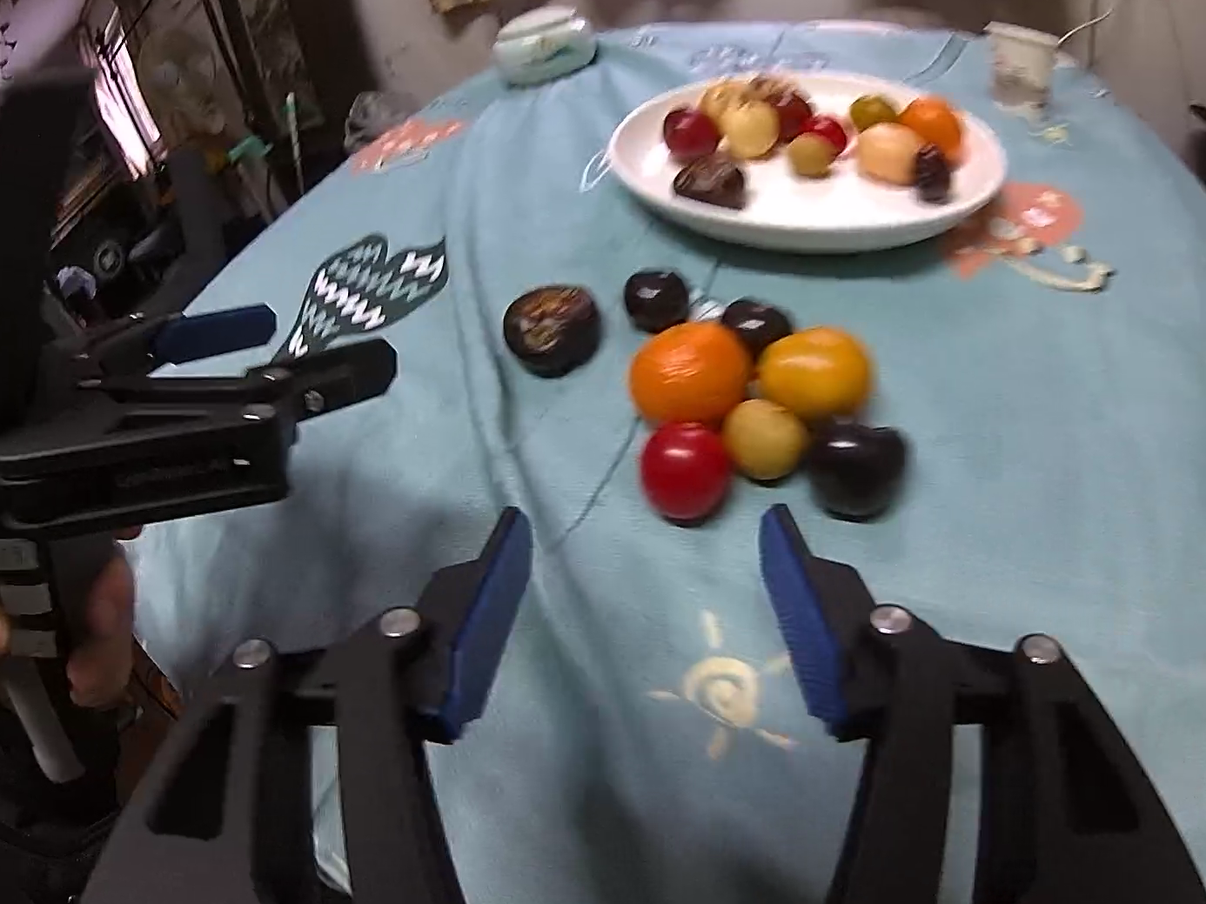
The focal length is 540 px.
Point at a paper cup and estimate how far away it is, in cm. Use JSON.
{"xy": [1024, 55], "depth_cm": 31.2}
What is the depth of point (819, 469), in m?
0.16
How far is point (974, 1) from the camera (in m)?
0.76
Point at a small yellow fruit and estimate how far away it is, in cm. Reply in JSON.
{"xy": [763, 436], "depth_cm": 17.1}
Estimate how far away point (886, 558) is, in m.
0.15
